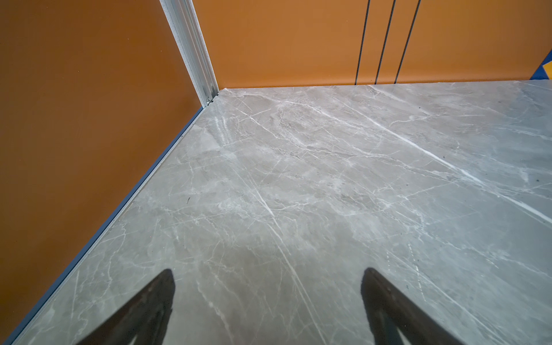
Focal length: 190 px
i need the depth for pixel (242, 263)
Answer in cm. 18.2 centimeters
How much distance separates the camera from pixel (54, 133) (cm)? 21.9 centimeters
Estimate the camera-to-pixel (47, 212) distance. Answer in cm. 21.4 centimeters
